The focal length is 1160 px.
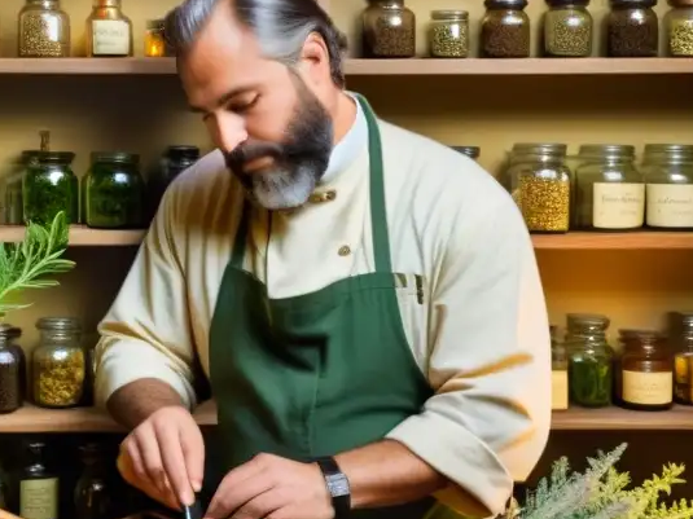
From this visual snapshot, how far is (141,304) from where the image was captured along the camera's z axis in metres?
2.04

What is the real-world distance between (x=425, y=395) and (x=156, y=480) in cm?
52

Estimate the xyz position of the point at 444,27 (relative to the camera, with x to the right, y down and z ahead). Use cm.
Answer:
(19, -46, 232)

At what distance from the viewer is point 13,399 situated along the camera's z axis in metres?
2.26

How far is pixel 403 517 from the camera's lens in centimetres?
185

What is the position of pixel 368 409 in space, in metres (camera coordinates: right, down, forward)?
(0.03, 0.24, 1.86)

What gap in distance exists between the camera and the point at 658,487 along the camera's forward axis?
131 cm

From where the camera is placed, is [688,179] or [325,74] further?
[688,179]

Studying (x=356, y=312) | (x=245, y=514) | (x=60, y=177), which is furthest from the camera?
(x=60, y=177)

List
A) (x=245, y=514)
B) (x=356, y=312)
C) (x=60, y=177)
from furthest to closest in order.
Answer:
(x=60, y=177) > (x=356, y=312) > (x=245, y=514)

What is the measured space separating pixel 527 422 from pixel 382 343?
0.86ft

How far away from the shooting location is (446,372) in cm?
178

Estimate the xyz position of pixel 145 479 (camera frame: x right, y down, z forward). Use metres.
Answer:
(-0.27, 0.30, 1.56)

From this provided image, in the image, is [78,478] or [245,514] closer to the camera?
[245,514]

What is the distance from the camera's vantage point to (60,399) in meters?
2.28

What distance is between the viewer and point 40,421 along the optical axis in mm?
2224

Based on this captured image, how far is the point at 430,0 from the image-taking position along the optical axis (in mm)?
2516

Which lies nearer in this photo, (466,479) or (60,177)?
(466,479)

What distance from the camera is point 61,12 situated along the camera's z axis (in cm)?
229

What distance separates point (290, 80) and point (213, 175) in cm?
30

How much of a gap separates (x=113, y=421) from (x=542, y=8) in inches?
49.1

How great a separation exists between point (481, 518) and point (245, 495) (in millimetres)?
465

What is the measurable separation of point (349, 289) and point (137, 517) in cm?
53
